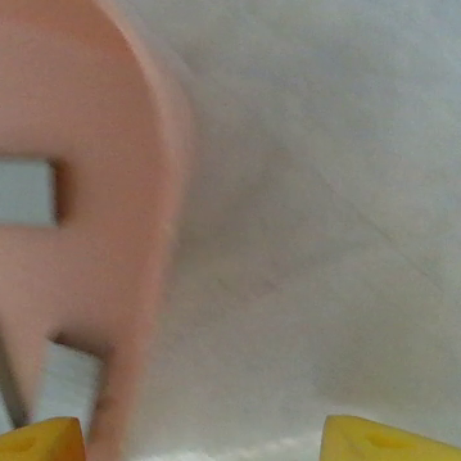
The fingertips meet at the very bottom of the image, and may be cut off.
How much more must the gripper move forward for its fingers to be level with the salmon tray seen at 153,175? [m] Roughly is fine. 0.02 meters
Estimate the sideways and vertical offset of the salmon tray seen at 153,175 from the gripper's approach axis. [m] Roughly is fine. Left: 0.01 meters and up: 0.04 meters
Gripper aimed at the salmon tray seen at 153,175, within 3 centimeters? No
